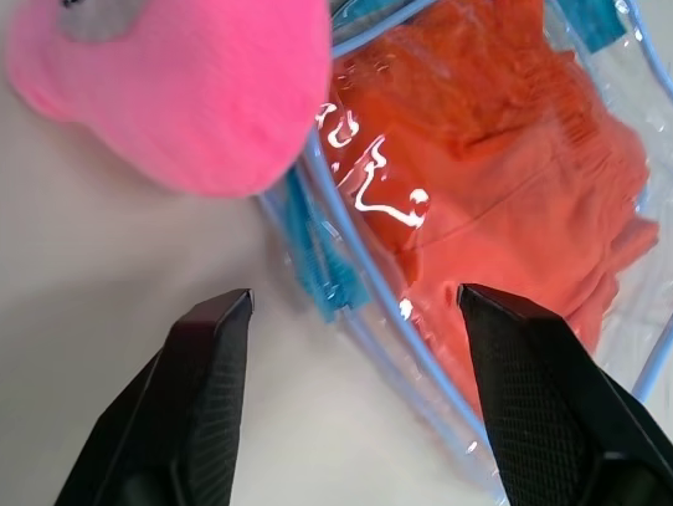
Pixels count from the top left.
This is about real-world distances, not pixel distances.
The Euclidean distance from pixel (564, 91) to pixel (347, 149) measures 5.2 inches.
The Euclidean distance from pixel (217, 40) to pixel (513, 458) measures 3.3 inches.
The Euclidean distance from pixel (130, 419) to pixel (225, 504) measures 0.9 inches.
